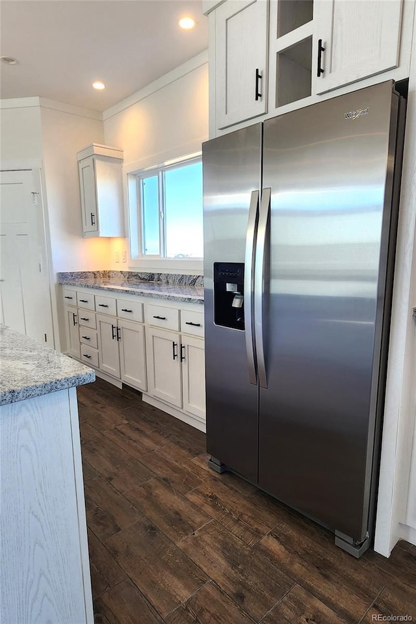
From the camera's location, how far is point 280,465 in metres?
1.74

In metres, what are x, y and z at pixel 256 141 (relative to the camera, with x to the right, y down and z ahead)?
(0.21, -0.76, 1.63)

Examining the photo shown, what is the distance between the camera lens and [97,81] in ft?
11.0

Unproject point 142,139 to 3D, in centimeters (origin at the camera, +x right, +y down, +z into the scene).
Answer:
(-64, -170, 364)

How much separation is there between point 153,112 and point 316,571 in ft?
12.0

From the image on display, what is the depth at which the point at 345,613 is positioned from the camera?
1299mm

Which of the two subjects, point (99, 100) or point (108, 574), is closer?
point (108, 574)

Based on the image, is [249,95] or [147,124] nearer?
[249,95]

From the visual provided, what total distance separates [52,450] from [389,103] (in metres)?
1.50

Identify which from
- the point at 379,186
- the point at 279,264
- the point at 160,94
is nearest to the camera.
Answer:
the point at 379,186

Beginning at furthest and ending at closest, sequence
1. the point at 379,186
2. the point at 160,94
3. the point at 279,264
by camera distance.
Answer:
the point at 160,94 → the point at 279,264 → the point at 379,186

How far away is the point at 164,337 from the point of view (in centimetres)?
270

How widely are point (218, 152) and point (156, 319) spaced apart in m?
1.34

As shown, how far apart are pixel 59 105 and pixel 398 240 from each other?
385 centimetres

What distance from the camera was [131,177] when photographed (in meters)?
3.94

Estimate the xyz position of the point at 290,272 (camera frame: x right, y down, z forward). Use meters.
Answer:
(0.35, -0.17, 1.56)

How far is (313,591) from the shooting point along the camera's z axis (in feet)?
4.54

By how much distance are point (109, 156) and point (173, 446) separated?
9.79ft

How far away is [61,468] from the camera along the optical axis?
40.5 inches

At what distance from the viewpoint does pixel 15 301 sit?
4.13 m

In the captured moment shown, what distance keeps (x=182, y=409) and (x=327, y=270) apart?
1637mm

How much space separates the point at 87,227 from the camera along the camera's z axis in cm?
411

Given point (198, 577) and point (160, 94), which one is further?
point (160, 94)
